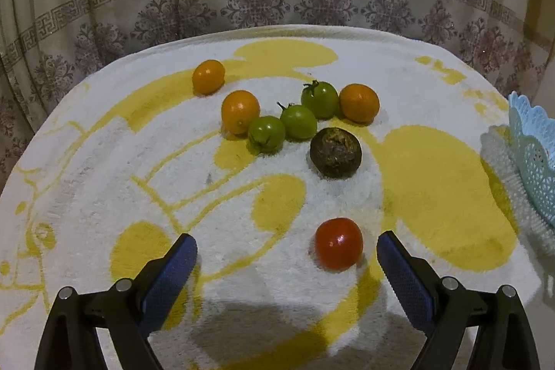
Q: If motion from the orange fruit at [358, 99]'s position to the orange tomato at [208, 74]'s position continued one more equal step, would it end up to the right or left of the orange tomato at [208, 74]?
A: left
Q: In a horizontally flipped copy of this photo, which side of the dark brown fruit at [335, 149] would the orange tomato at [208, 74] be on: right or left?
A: right
